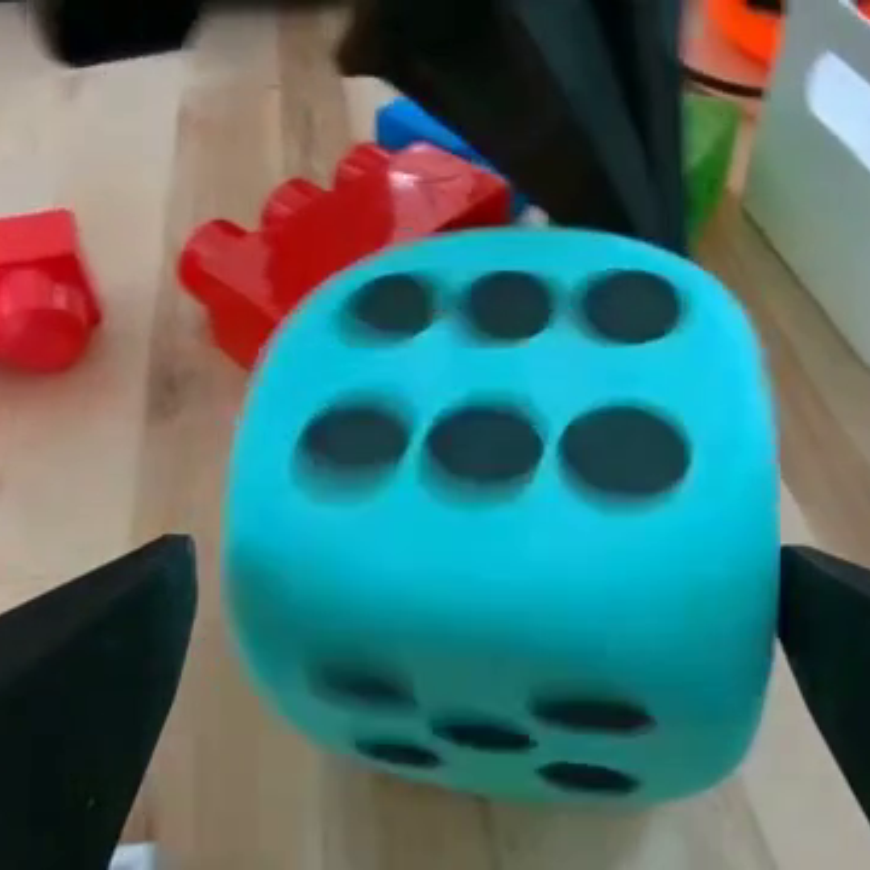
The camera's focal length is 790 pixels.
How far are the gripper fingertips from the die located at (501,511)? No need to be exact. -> 1 centimeter.
